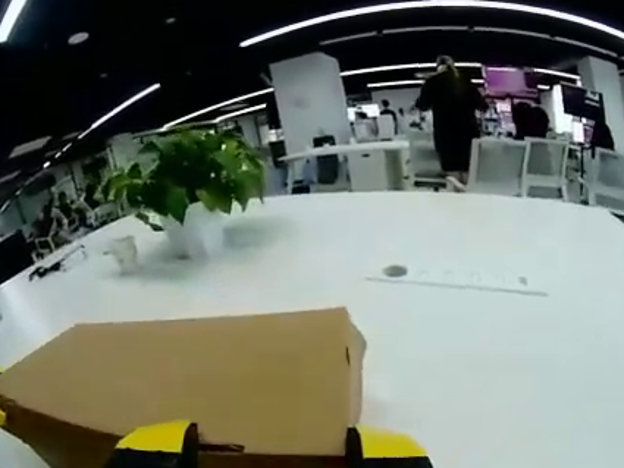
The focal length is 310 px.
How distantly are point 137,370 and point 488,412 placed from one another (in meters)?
0.279

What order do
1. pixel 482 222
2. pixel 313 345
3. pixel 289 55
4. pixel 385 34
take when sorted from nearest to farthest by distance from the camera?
pixel 313 345
pixel 482 222
pixel 385 34
pixel 289 55

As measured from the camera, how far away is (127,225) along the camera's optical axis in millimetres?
1355

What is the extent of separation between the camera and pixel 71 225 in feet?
14.079

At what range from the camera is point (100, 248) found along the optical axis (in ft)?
3.266

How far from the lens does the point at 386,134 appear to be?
17.331 feet

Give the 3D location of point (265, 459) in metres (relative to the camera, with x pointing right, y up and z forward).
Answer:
(-0.015, -0.083, 0.092)

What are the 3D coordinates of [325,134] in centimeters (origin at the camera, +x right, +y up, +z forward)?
(27.5, 181.8, 545.6)

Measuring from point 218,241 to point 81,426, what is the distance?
629 mm

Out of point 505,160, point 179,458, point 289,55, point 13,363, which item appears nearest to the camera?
point 179,458

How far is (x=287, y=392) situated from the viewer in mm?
126

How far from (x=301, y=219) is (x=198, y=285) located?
38.4cm

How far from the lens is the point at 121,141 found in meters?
5.276

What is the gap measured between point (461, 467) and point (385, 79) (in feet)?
22.331

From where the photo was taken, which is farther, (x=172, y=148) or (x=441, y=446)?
(x=172, y=148)

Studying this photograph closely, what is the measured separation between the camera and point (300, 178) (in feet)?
15.679

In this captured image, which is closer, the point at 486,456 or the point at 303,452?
the point at 303,452

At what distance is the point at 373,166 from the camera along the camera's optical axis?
10.069 ft

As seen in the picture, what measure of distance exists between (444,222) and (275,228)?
0.423 meters

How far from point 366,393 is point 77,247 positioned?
1417mm

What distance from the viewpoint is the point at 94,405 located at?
0.116 m

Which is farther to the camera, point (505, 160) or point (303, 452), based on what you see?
point (505, 160)

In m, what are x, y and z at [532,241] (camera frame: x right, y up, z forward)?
(0.453, 0.005, 0.522)
